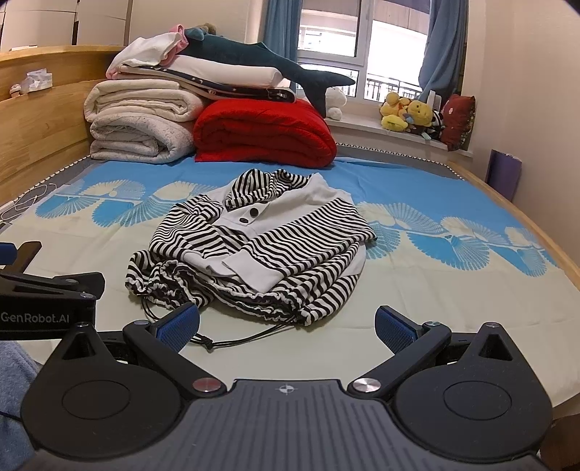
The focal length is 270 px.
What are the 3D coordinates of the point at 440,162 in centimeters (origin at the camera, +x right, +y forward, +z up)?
(96.7, 147.1, 51.3)

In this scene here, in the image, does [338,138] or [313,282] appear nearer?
[313,282]

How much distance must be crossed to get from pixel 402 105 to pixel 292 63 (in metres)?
0.845

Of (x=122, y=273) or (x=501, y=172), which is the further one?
(x=501, y=172)

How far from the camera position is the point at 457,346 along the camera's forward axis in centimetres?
7.5

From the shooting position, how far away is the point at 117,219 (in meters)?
0.619

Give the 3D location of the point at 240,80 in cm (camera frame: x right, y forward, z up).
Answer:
(-20.0, 97.5, 67.7)

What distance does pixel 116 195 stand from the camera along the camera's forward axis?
29.34 inches

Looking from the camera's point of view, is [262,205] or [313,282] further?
[262,205]

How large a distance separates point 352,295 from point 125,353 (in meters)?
0.427

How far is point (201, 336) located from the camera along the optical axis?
0.350m

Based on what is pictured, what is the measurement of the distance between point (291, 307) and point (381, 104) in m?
2.215

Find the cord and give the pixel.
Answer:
(208, 343)

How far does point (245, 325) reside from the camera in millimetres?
390

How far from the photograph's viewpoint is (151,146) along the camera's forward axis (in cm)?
99.8

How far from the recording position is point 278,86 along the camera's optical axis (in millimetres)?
1037

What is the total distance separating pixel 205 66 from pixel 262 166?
0.541 m

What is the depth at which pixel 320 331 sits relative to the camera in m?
0.392
